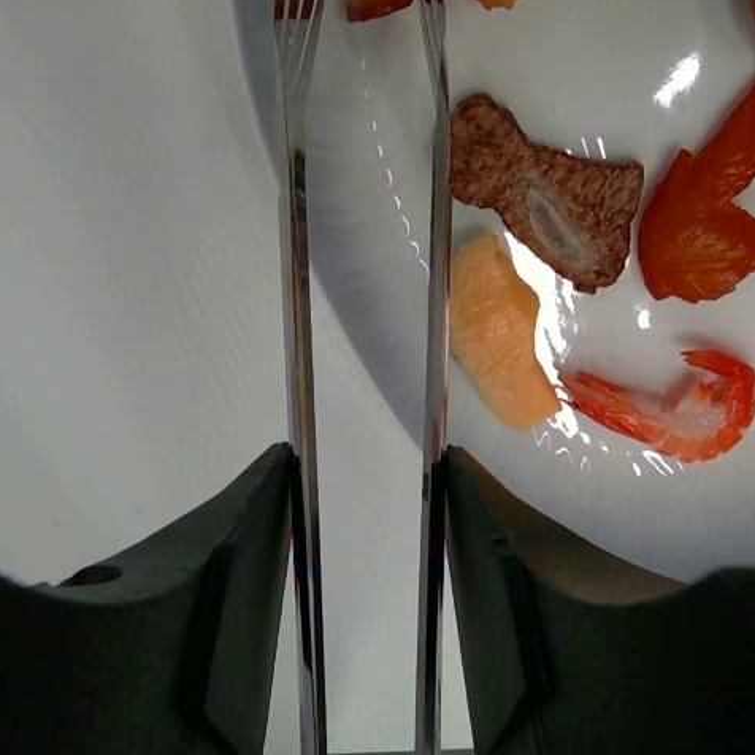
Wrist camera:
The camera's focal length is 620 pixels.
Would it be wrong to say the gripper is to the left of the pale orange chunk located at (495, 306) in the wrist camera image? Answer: no
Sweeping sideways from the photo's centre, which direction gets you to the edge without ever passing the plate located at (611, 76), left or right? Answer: left
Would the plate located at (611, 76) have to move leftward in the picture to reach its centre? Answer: yes
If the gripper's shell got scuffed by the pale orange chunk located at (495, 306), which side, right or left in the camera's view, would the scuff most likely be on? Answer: right
